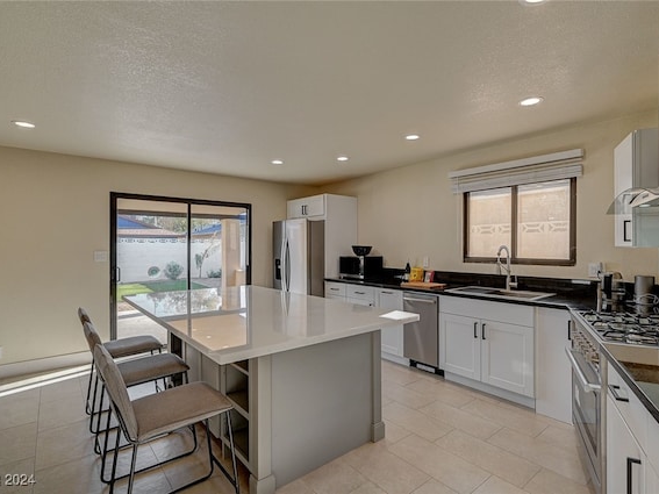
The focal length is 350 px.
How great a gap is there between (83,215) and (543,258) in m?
5.00

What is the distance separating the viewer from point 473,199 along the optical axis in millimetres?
3892

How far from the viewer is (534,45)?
178 centimetres

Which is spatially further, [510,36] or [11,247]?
[11,247]

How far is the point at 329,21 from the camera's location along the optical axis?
1620 mm

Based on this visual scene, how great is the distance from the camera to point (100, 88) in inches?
92.0

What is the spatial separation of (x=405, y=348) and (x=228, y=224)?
315 centimetres

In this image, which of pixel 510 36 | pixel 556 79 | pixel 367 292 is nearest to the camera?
pixel 510 36

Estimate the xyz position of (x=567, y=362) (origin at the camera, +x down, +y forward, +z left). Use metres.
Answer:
(0.86, 2.57, -1.78)

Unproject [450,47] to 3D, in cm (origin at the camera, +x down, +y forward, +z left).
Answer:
(-104, 180, -63)

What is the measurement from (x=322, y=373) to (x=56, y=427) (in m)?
2.15

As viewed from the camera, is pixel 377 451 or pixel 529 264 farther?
pixel 529 264

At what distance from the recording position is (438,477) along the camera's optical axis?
2006 mm

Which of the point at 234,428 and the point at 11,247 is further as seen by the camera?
the point at 11,247

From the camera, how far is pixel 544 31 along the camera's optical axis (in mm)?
1661

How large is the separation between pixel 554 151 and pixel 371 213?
8.08 ft

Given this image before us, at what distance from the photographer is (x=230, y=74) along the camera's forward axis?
2.14 meters

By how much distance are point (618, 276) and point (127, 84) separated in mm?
3805

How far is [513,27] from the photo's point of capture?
163 cm

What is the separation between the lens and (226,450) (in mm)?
2256

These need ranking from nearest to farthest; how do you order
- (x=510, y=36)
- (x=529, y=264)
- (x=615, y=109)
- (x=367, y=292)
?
(x=510, y=36), (x=615, y=109), (x=529, y=264), (x=367, y=292)

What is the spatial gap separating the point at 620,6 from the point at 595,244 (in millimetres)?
2065

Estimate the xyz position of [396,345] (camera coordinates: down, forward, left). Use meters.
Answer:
(1.10, 3.88, -0.75)
